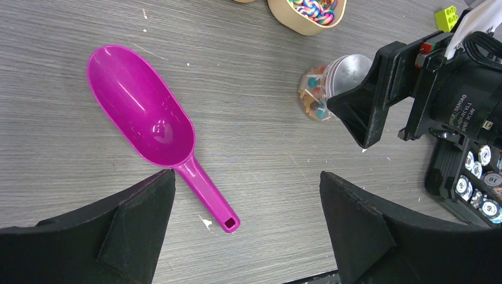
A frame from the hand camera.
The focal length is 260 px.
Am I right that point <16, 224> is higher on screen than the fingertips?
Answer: No
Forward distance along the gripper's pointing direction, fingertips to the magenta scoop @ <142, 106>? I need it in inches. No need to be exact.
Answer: 4
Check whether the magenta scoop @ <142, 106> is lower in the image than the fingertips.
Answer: No
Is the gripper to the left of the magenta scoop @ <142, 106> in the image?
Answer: No
